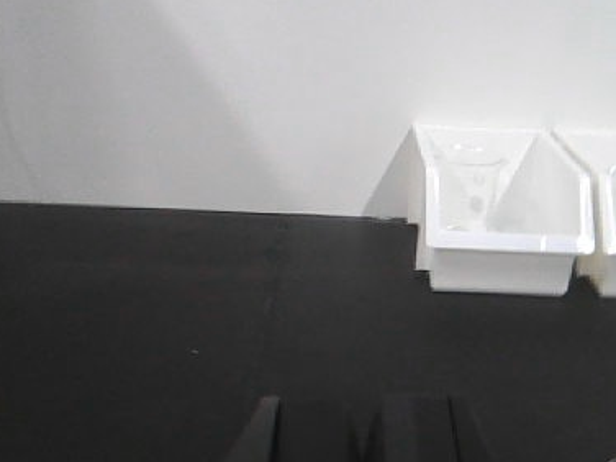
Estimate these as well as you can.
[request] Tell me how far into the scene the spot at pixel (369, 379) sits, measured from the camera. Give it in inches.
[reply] The depth is 23.7 in.
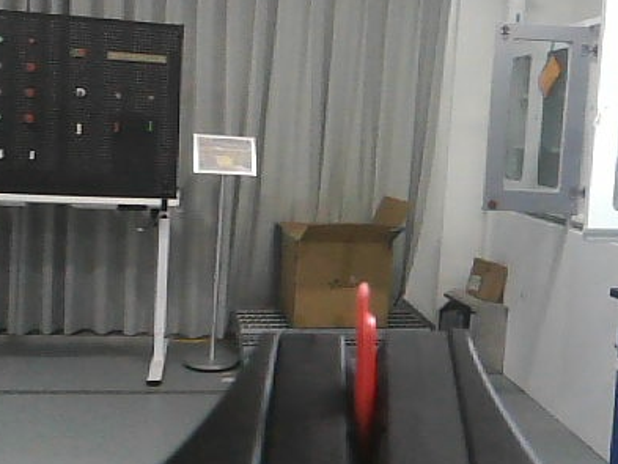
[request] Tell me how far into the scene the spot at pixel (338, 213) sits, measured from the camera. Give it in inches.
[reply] The depth is 171.5 in.
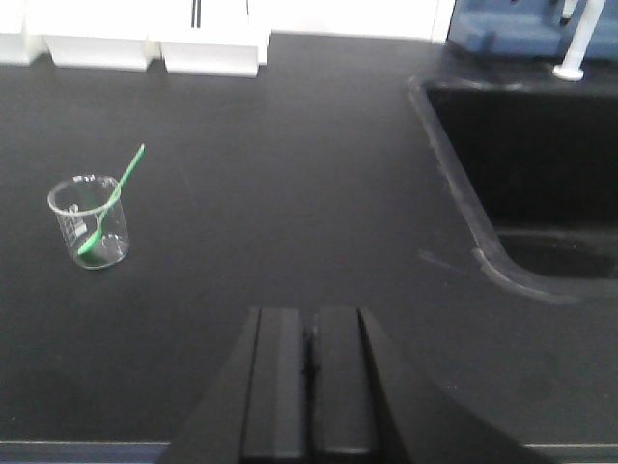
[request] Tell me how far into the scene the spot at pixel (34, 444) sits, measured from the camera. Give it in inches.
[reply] The depth is 10.6 in.
